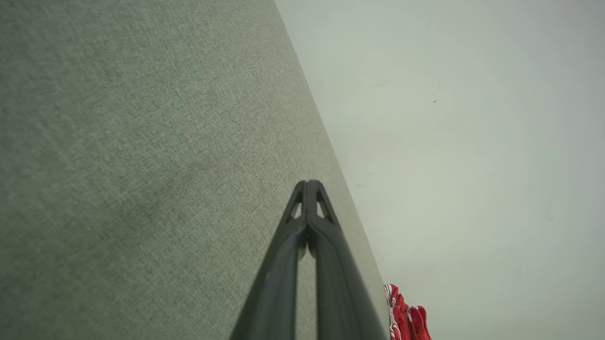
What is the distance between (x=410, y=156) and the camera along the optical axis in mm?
608

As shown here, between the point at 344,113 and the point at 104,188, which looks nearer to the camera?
the point at 104,188

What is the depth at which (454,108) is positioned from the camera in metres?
0.534

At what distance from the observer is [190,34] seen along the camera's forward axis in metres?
0.187

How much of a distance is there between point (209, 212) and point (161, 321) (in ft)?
0.213

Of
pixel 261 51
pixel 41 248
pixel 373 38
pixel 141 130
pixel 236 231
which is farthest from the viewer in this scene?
pixel 373 38

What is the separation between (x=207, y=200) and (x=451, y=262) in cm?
84.9

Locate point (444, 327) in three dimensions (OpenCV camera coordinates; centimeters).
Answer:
(55.5, 61.6, 91.2)

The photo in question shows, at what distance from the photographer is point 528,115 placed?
0.502 m

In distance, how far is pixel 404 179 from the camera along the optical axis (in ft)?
2.106

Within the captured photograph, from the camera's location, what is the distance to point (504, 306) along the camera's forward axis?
0.806 meters

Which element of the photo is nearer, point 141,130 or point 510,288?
point 141,130

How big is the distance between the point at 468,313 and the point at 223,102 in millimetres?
1110

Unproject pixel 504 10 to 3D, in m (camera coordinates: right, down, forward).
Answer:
(0.391, -0.307, 0.426)

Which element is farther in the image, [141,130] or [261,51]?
[261,51]

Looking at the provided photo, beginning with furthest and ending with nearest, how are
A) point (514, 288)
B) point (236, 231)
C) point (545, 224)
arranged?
point (514, 288), point (545, 224), point (236, 231)

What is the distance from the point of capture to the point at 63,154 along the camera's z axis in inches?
3.93

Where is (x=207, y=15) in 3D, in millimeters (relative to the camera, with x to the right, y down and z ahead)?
(-89, -145, 215)

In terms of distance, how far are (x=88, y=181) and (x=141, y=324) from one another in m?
0.073

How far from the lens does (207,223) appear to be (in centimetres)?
15.7

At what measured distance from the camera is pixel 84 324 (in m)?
0.093

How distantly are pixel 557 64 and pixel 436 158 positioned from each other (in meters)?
0.300

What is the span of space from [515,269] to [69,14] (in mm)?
1069
